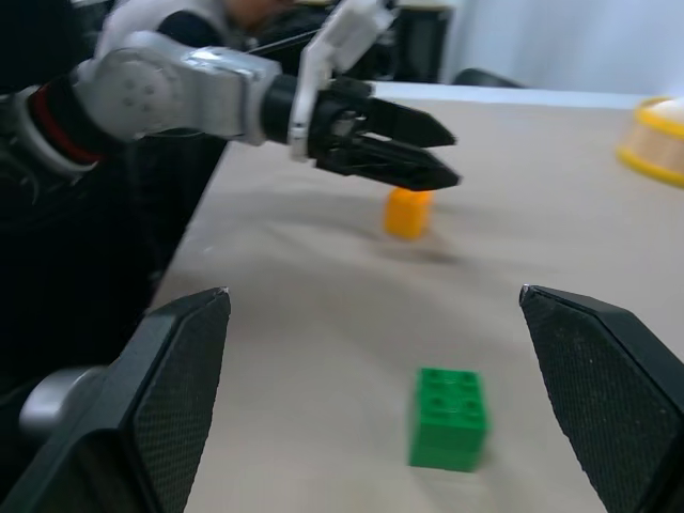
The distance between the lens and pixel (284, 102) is 27.5 cm.
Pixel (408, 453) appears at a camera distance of 20.3 cm.
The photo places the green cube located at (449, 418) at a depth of 17.7 cm.
